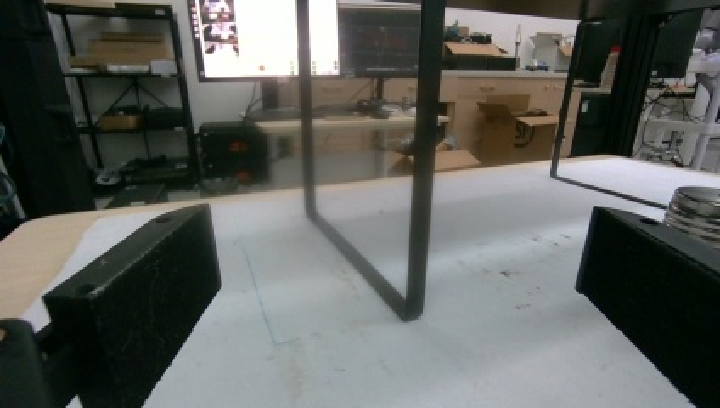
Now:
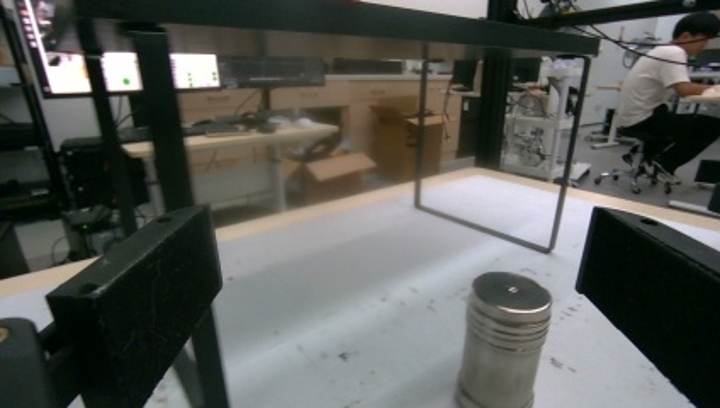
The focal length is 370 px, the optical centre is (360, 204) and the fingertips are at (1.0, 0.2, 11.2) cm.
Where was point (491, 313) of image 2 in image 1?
[701, 211]
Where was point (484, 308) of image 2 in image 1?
[694, 207]
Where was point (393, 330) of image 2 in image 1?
[551, 262]
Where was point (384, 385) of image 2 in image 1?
[552, 297]
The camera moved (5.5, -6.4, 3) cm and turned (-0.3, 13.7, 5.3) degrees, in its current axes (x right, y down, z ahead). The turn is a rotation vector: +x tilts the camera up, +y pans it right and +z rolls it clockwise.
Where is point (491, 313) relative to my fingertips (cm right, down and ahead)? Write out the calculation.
Match in image 1: (701, 211)
Lens distortion: small
Corrected for the turn = (701, 211) rotated by (0.3, -13.7, -5.3) degrees = (564, 185)
Disparity in y = 185 - 313 = -128 px
Pixels from centre = 185 - 204 = -19 px
Depth = (focal length * move down - pixels from centre * move ahead) / disparity = (370 * (-6.4) - (-19) * 3) / (-128) = (-2368 - (-57)) / (-128) = -2311 / (-128) = 18.1 cm
Right of the camera = (x - centre x) * depth / focal length = (491 - 360) * 18.1 / 370 = 6.4 cm
Down from the camera = (y - centre y) * depth / focal length = (313 - 204) * 18.1 / 370 = 5.3 cm
From the fingertips = (right, down, depth) - fingertips = (6.4, 5.3, 18.1) - (1.0, 0.2, 11.2) = (5.4, 5.1, 6.9) cm
Between the fingers? no
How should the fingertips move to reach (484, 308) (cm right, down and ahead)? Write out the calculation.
Match in image 1: (694, 207)
Lens distortion: small
Corrected for the turn = (694, 207) rotated by (0.3, -13.7, -5.3) degrees = (559, 182)
Disparity in y = 182 - 308 = -126 px
Pixels from centre = 182 - 204 = -22 px
Depth = (focal length * move down - pixels from centre * move ahead) / disparity = (370 * (-6.4) - (-22) * 3) / (-126) = (-2368 - (-66)) / (-126) = -2302 / (-126) = 18.3 cm
Right of the camera = (x - centre x) * depth / focal length = (484 - 360) * 18.3 / 370 = 6.1 cm
Down from the camera = (y - centre y) * depth / focal length = (308 - 204) * 18.3 / 370 = 5.1 cm
From the fingertips = (right, down, depth) - fingertips = (6.1, 5.1, 18.3) - (1.0, 0.2, 11.2) = (5.1, 4.9, 7.1) cm
Between the fingers? no
